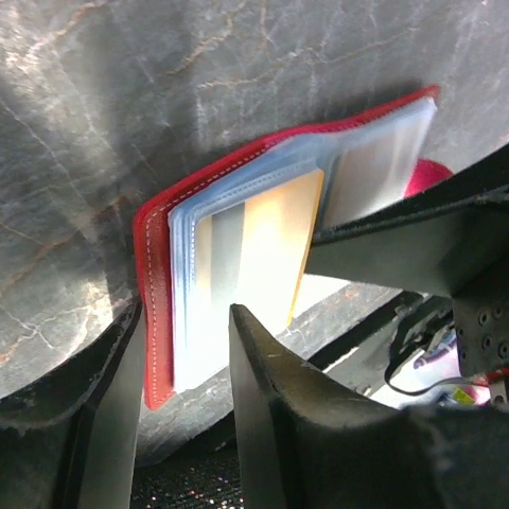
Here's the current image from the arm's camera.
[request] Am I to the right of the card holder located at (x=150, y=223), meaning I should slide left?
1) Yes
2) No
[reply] 1
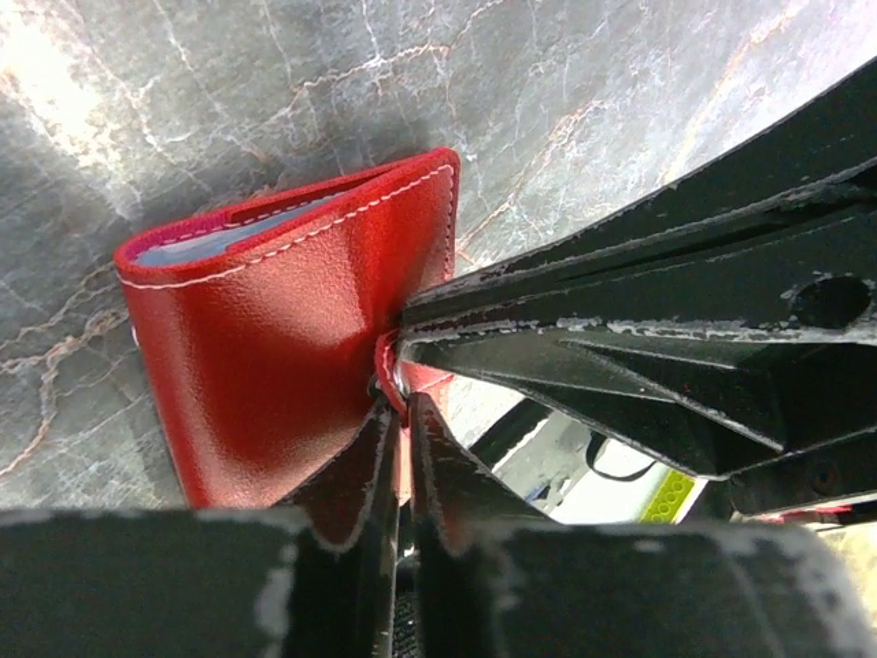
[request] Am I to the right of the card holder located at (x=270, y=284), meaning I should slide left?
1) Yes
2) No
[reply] 1
